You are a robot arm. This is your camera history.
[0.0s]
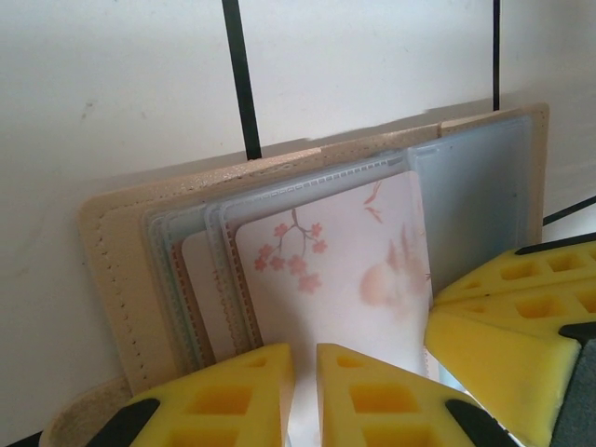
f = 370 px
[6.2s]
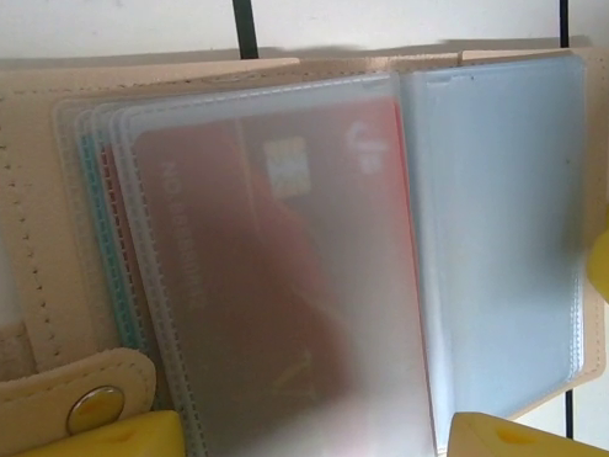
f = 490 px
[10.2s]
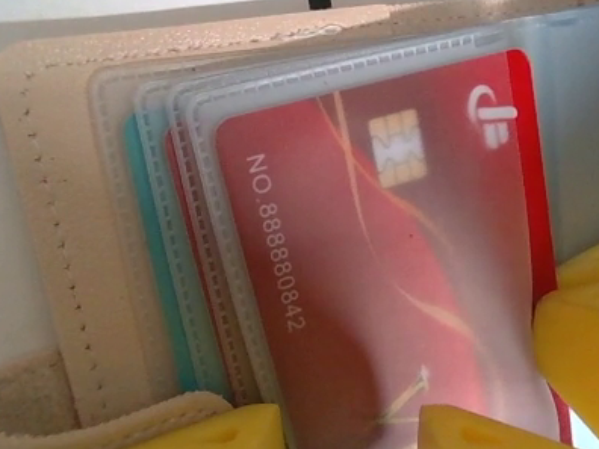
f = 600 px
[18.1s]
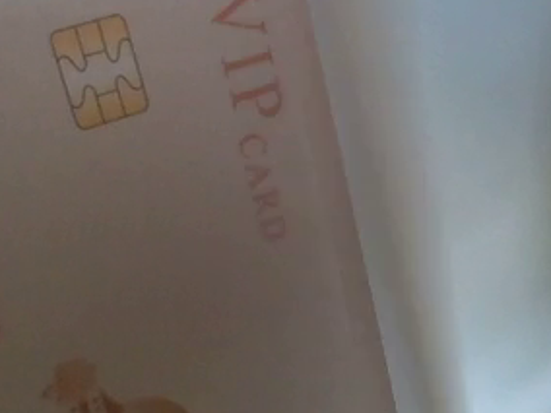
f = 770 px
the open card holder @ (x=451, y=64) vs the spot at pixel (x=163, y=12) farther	the open card holder @ (x=451, y=64)
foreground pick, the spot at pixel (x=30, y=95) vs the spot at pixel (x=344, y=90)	the spot at pixel (x=30, y=95)
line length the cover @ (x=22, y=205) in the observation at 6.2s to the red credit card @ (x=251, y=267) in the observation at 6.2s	4 cm
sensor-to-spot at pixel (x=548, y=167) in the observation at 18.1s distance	13 cm
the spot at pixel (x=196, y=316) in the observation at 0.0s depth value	8 cm
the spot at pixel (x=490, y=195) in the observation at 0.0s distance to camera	13 cm
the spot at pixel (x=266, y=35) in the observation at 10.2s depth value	9 cm
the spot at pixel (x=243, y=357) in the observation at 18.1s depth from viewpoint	10 cm
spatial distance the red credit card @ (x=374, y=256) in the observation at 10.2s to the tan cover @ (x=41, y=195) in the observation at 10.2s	5 cm
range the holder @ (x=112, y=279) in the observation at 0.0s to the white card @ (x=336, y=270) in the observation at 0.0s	5 cm
